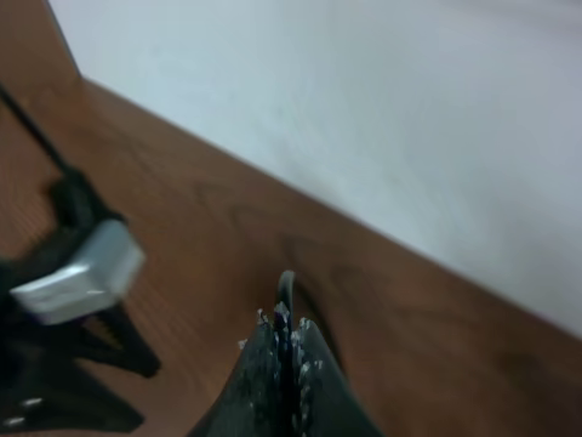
closest between the surface at (87, 390) and the surface at (29, 64): the surface at (87, 390)
closest between the surface at (343, 121) and the surface at (68, 209): the surface at (68, 209)
closest between the surface at (273, 298) and the surface at (263, 350): the surface at (263, 350)
the surface at (296, 106) camera range: 57.7cm
distance the surface at (263, 350) to the surface at (29, 64): 104.3cm
Euclidean distance the surface at (68, 209) to the surface at (87, 390): 9.7cm
the surface at (343, 121) → the surface at (296, 106) length: 8.1cm
